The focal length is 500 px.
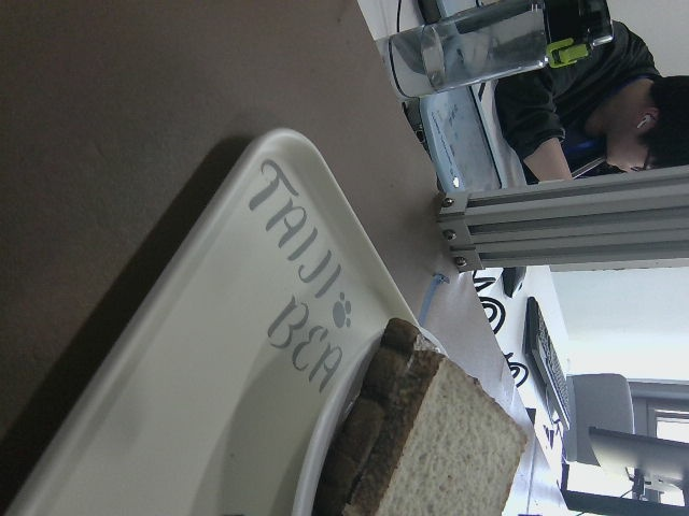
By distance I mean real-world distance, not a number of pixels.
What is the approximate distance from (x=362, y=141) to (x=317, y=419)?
6.55 inches

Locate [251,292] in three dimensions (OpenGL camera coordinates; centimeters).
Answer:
(-4.1, -1.4, -21.8)

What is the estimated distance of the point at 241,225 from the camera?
214 mm

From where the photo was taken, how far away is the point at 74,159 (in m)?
0.151

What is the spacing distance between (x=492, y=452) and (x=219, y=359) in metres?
0.148

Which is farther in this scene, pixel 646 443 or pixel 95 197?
pixel 646 443

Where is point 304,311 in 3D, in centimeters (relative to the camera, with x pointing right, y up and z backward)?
(-2.0, -2.5, -24.9)

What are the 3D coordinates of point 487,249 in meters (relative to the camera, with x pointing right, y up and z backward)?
(0.117, 0.009, -0.414)

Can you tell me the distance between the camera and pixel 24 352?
136 millimetres

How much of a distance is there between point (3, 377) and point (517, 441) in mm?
240

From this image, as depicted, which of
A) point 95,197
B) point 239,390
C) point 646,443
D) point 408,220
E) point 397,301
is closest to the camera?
point 95,197

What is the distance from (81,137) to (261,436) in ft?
0.454

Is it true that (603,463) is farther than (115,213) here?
Yes

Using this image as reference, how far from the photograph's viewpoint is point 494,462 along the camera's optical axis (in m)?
0.255

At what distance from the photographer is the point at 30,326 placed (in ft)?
0.453

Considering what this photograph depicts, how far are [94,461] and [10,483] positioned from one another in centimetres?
2.3

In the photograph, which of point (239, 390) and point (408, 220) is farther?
point (408, 220)

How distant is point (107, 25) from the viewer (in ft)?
0.534

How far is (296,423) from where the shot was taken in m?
0.238

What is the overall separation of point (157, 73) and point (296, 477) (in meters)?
0.184

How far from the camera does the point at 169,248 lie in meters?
0.182

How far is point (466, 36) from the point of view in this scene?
0.502 metres

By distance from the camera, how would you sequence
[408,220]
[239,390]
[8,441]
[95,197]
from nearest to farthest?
[8,441] < [95,197] < [239,390] < [408,220]
